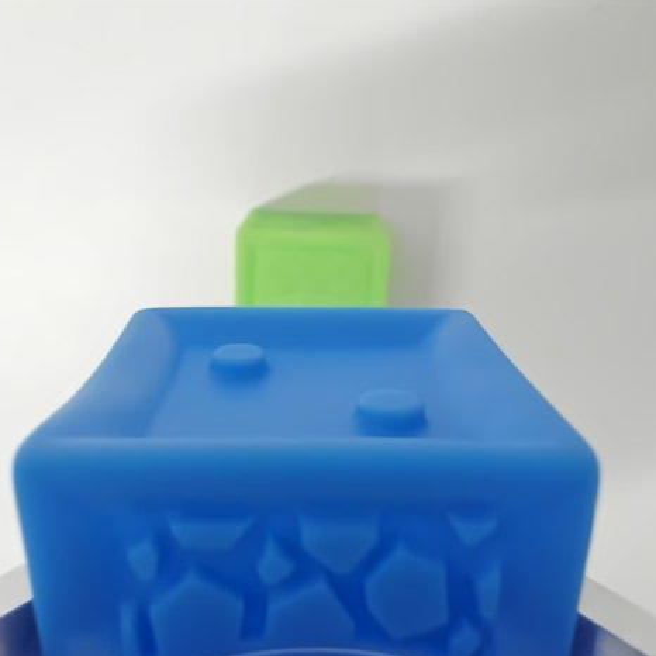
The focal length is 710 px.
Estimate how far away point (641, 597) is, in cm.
34.8
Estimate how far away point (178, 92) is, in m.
0.284
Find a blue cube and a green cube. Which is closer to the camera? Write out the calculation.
Blue cube: at (265, 482), depth: about 6.9 cm
Green cube: at (299, 258), depth: about 24.8 cm
Comparison: 6.9 < 24.8
Answer: blue cube
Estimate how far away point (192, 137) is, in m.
0.288
